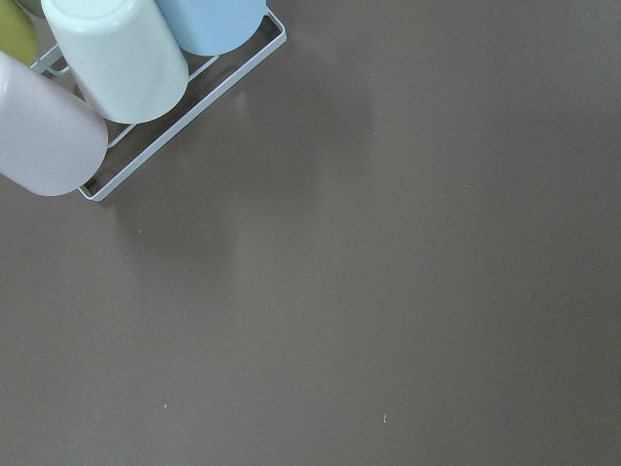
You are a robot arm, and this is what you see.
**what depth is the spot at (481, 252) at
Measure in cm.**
38.4 centimetres

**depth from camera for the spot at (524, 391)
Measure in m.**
0.374 metres

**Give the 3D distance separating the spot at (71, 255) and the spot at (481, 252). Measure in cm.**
35.9 centimetres

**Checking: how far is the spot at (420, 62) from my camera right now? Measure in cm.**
40.0 centimetres

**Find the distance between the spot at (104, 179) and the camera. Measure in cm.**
40.8 centimetres

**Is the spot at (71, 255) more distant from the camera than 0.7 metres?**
no

